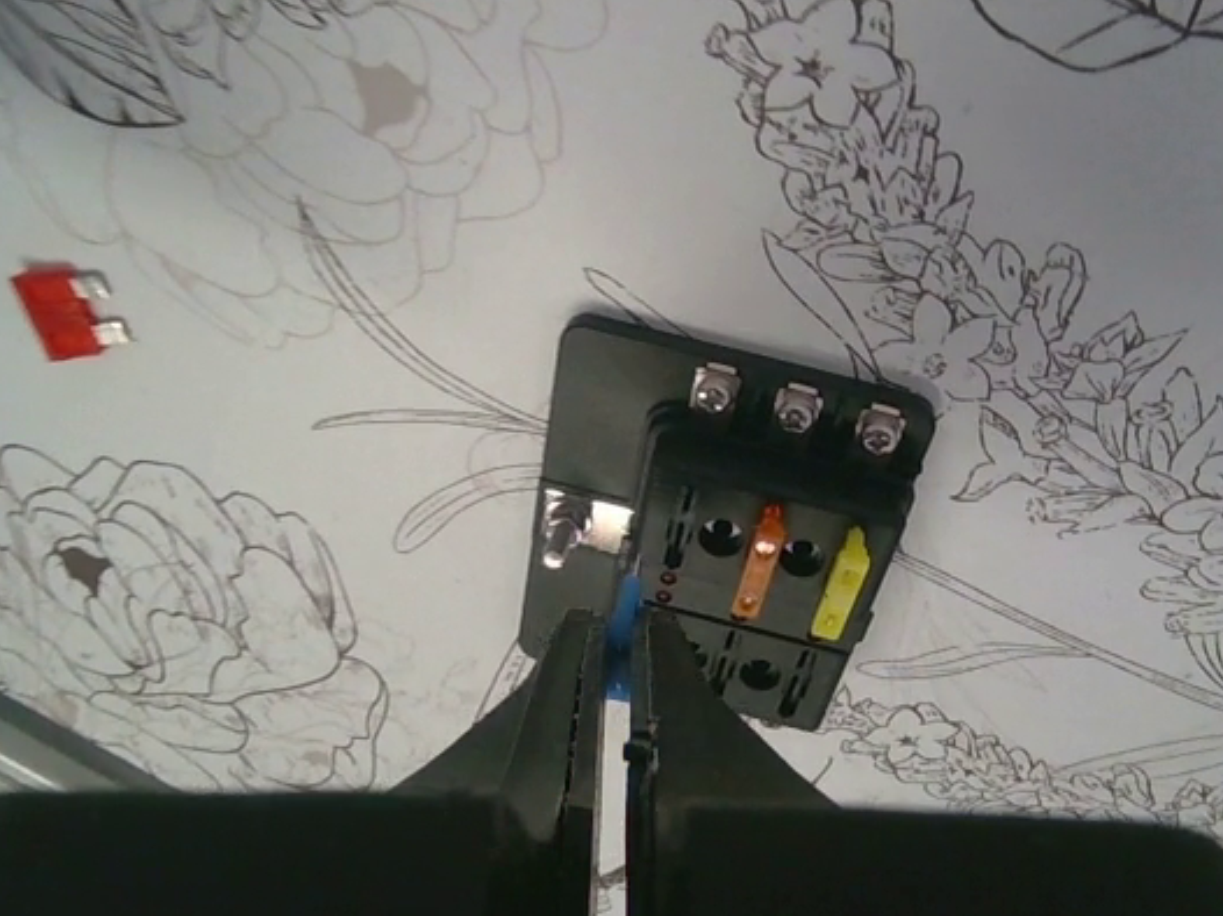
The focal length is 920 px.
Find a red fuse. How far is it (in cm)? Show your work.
Location: (59, 294)
Endpoints: (51, 265), (91, 354)
Apparent size = √((91 - 51)² + (354 - 265)²) = 98 px
Real size ≈ 1.9 cm
Depth = focal length · real size / apparent size = 920 · 1.9 / 98 = 17.8 cm
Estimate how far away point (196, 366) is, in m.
0.196
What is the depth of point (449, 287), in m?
0.174
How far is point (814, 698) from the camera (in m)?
0.185
